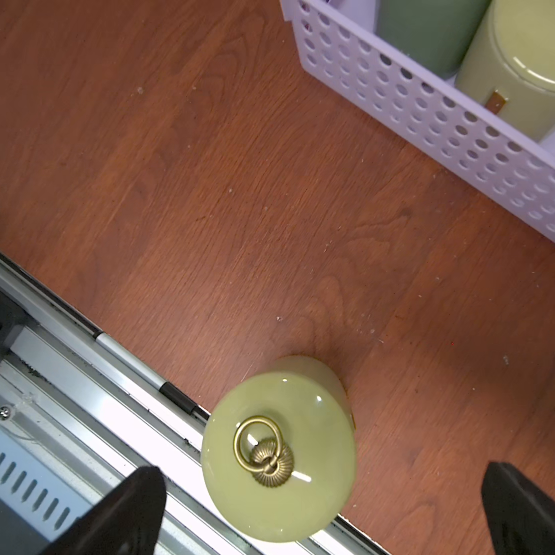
A crop window starts centred on the image; to move it farther from the basket at (x=485, y=156), should it slide left or right? Format: JSON

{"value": "left"}

Pushing the basket at (x=485, y=156) leftward: does that bring it nearer the image centre? Format: JSON

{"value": "yes"}

